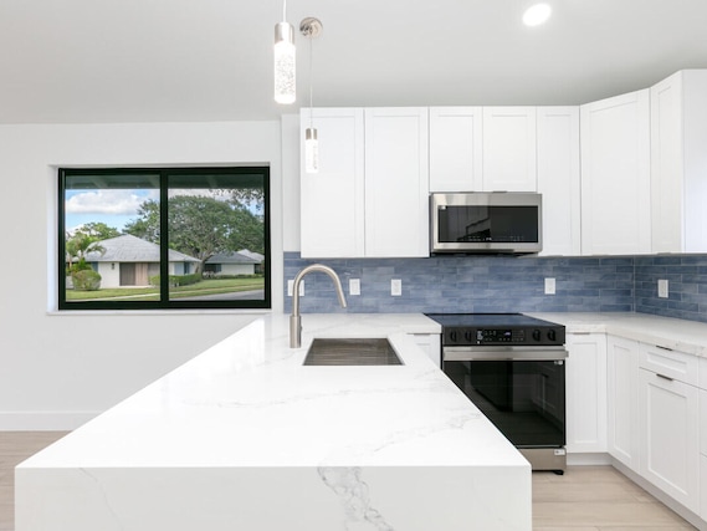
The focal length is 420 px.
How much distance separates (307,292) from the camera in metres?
3.16

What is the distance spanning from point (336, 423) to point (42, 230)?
11.3 feet

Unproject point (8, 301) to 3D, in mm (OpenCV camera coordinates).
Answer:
(-2719, 283, 3244)

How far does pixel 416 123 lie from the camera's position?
281 cm

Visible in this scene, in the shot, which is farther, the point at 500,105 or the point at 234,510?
the point at 500,105

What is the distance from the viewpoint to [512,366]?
2.56m

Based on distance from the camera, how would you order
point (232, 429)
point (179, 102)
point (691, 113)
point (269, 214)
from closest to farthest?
point (232, 429)
point (691, 113)
point (179, 102)
point (269, 214)

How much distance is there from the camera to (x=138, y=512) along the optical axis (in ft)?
2.22

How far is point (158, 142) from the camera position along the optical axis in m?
3.26

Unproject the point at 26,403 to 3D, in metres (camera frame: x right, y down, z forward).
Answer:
(-2.56, 1.08, 3.24)

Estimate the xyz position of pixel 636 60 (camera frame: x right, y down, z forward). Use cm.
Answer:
(162, -117, 244)

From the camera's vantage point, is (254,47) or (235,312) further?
(235,312)

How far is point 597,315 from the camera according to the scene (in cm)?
301

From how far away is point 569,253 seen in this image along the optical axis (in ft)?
9.27

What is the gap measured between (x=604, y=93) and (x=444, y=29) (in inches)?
58.3

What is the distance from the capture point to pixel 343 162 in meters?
2.80

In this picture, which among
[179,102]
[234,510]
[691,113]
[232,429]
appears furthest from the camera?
[179,102]

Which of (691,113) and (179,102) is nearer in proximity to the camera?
(691,113)

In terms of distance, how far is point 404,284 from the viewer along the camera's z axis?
10.4ft

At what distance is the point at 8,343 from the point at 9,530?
5.69 ft

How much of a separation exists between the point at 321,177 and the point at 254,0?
113 cm

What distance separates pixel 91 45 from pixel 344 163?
1.54 m

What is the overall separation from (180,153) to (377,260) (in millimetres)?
1753
